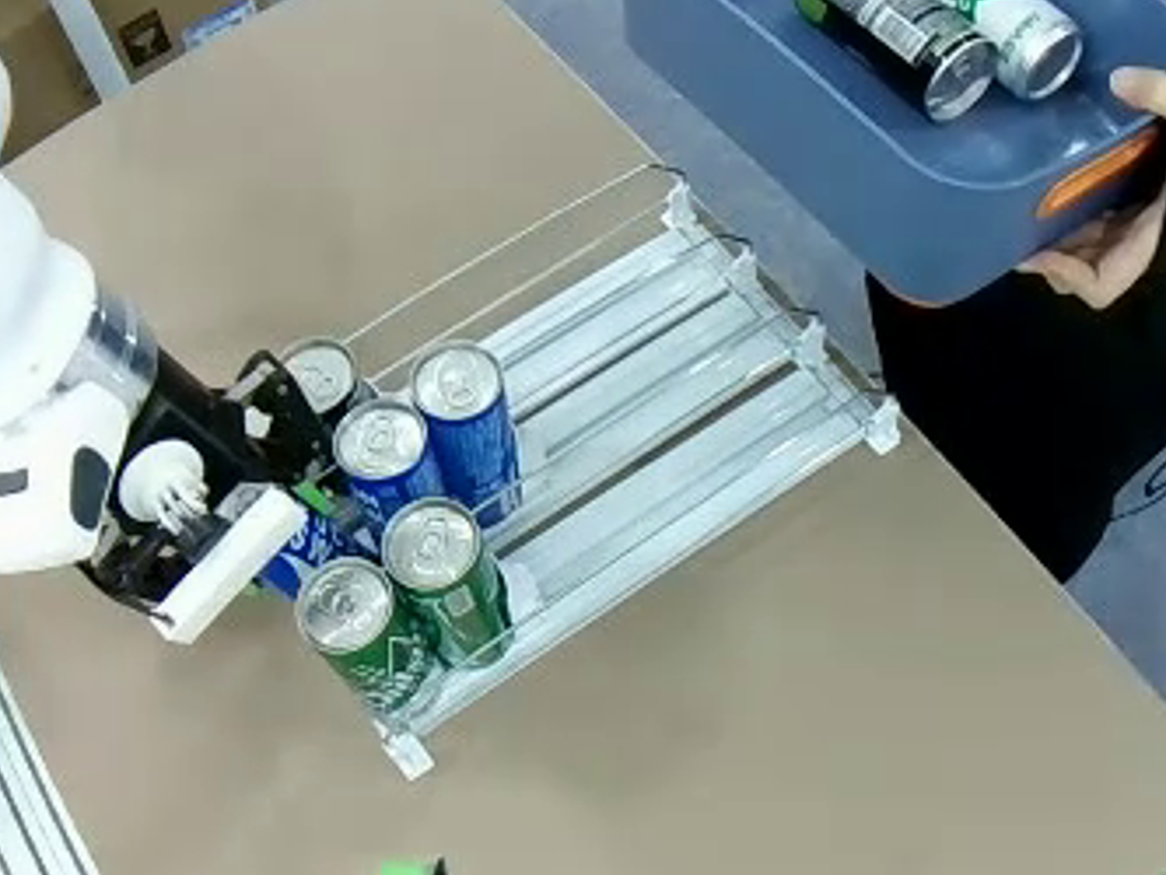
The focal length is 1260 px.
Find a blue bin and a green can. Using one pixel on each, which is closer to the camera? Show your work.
Blue bin: pixel (940, 204), depth: about 51.9 cm
Green can: pixel (442, 568), depth: about 62.4 cm
Depths: 51.9 < 62.4
Closer: blue bin
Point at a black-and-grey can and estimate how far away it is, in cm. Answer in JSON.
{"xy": [863, 1], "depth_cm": 61.1}
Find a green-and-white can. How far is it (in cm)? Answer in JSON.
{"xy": [1041, 47], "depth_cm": 58.4}
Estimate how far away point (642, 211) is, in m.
0.892
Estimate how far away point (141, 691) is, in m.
0.734
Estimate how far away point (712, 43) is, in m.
0.584
